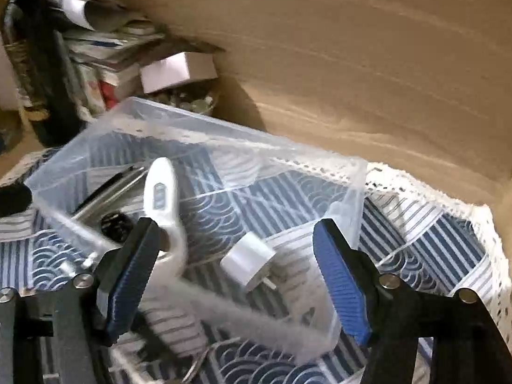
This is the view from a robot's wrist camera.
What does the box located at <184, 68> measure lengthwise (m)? ~0.095 m
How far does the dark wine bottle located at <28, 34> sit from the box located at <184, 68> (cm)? ~20.1 cm
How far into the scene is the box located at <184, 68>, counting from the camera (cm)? ~31.5 cm
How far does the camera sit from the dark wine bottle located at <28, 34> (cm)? ~25.4 cm
